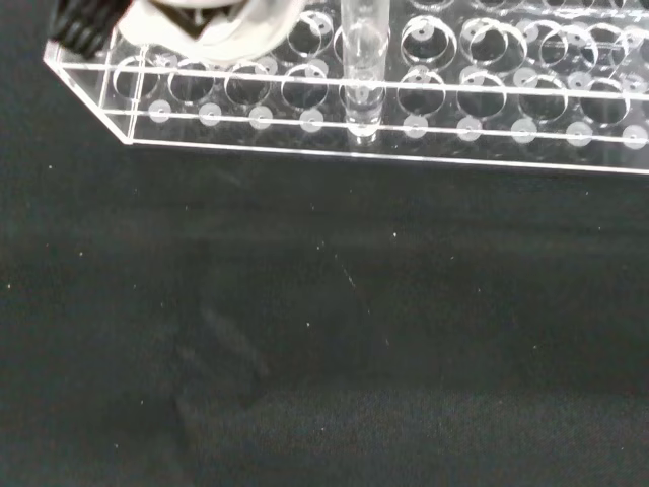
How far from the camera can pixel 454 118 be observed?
28.1cm

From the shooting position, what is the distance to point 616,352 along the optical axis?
0.260 meters

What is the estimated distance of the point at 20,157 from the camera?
0.296 meters

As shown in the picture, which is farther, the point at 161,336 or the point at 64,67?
the point at 161,336

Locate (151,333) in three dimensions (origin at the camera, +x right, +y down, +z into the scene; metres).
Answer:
(-0.077, 0.039, 0.272)

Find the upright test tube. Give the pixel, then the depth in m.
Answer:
(362, 61), 0.227 m

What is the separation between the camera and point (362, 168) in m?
0.285

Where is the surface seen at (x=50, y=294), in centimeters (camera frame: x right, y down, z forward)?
(-12.3, 2.2, 27.8)

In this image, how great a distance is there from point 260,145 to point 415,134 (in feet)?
0.237

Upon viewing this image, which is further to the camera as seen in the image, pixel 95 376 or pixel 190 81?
pixel 190 81

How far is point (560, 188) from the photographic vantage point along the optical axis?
0.911 feet

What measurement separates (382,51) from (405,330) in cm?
11.5

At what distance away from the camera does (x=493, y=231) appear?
0.275 meters

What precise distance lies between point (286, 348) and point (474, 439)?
0.086 m

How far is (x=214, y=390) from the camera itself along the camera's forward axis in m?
0.264

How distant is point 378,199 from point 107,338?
13.4 centimetres

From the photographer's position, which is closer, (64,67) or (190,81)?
(64,67)

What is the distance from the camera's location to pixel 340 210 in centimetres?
28.1
